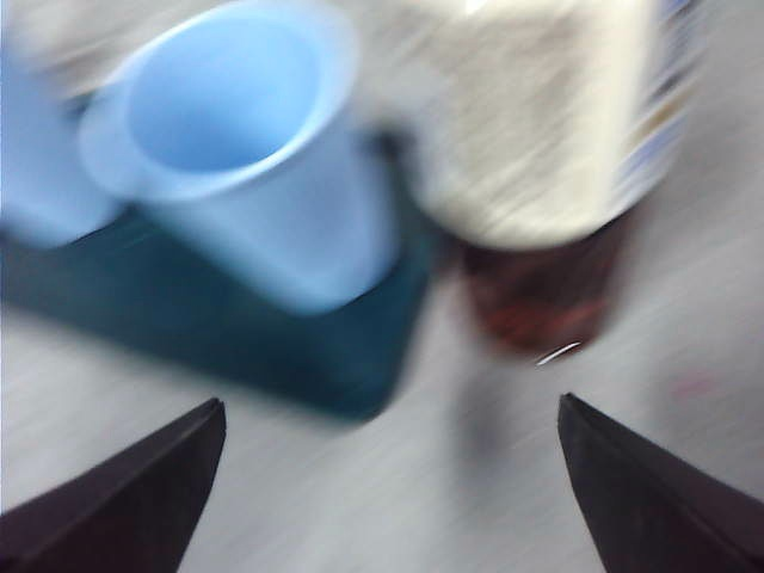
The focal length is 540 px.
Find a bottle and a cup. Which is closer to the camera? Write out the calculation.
Bottle: at (544, 106), depth ≈ 10.2 cm
Cup: at (219, 130), depth ≈ 22.0 cm
Comparison: 10.2 < 22.0
Closer to the camera: bottle
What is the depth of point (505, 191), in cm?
12.6
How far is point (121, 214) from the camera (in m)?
0.303
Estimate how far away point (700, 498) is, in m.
0.078
